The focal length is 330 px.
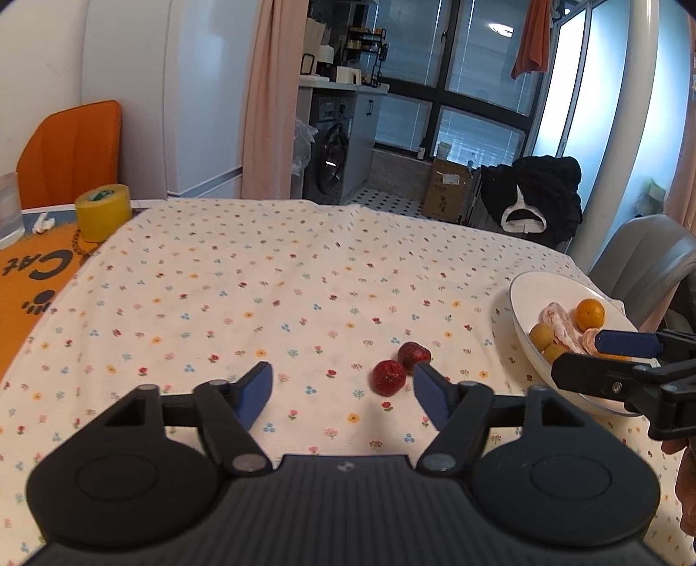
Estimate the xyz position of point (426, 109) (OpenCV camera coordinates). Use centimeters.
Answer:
(68.4, -151.4, 233.6)

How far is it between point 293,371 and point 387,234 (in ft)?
0.79

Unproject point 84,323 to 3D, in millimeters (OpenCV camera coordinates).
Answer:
(-215, 27, 203)

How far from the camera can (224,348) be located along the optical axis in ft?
0.74

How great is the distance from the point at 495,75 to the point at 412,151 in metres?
1.01

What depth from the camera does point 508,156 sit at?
2.29m

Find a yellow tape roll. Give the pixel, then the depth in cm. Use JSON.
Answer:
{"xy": [102, 211], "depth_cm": 30.3}

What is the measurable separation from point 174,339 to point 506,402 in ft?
0.74

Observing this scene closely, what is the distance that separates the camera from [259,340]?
234mm

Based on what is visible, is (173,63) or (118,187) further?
(173,63)

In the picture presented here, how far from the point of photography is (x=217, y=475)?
53mm

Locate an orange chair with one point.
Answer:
(70, 150)

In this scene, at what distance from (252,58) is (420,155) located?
1929mm

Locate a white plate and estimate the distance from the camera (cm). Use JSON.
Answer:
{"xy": [522, 296], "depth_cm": 29.2}

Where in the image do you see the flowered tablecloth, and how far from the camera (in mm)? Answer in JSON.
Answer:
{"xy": [270, 278], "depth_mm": 303}

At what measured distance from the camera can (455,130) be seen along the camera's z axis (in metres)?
2.36

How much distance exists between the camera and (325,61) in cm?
163.5

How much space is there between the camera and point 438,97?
222.1cm

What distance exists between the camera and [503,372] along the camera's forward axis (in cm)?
24.5

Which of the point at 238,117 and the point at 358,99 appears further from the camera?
the point at 358,99

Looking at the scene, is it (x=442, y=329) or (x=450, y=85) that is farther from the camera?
(x=450, y=85)

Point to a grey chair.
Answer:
[648,257]
